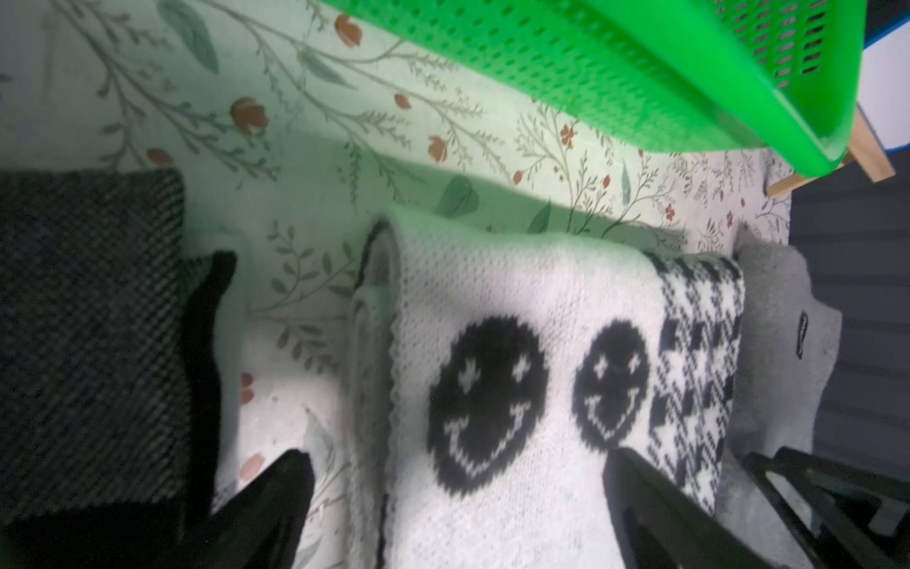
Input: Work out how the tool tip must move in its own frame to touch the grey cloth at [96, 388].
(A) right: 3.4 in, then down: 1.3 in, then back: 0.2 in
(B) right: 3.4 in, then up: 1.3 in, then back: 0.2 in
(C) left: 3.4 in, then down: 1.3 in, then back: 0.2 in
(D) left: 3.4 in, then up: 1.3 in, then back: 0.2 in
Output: (D) left: 3.4 in, then up: 1.3 in, then back: 0.2 in
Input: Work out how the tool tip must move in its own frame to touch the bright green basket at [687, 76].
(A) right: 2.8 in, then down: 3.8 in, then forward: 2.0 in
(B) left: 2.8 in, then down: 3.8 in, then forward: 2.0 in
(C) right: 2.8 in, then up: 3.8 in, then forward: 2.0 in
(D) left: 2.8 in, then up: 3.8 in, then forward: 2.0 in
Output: (C) right: 2.8 in, then up: 3.8 in, then forward: 2.0 in
